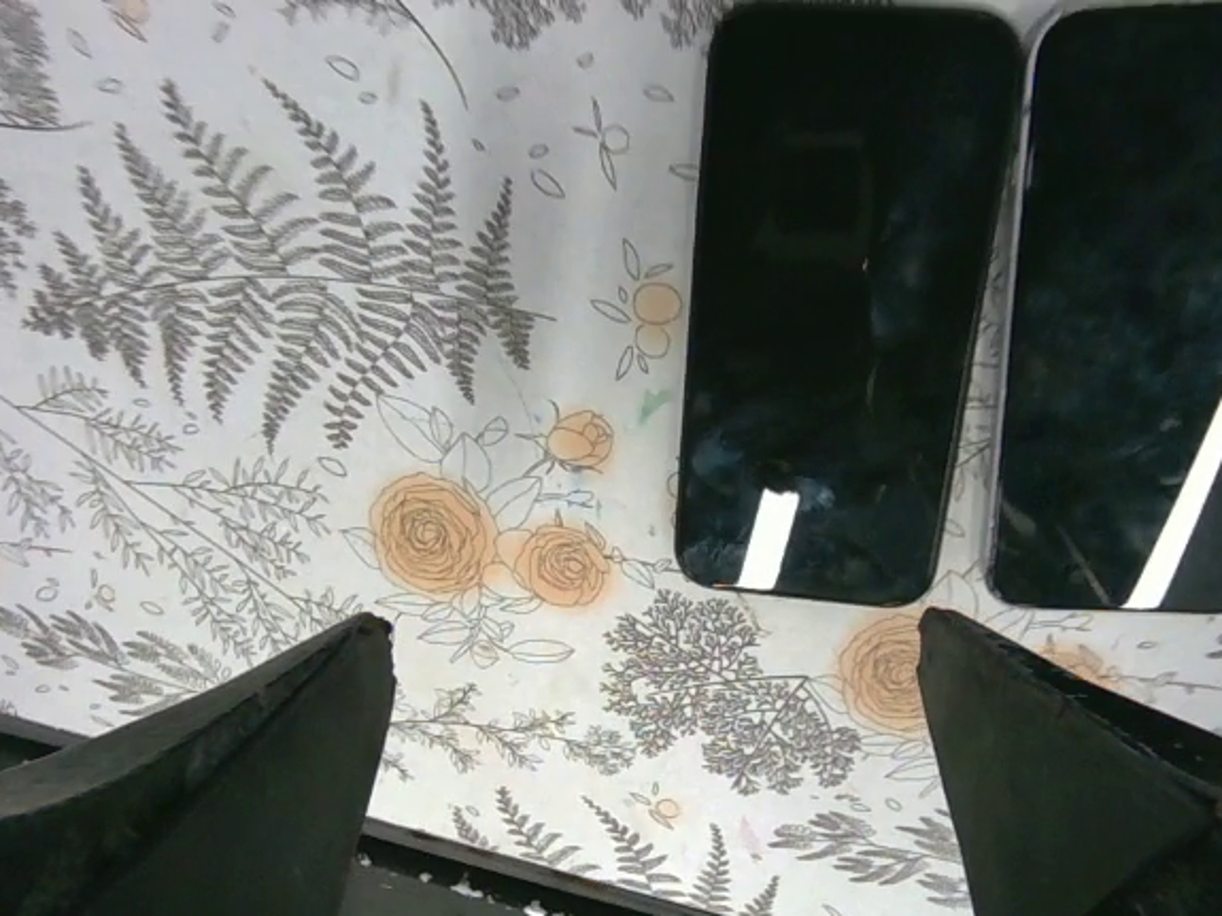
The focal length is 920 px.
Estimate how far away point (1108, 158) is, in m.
0.206
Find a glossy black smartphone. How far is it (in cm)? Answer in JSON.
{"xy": [859, 94], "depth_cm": 21.3}
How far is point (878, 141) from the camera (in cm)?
21.5
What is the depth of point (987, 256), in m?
0.221
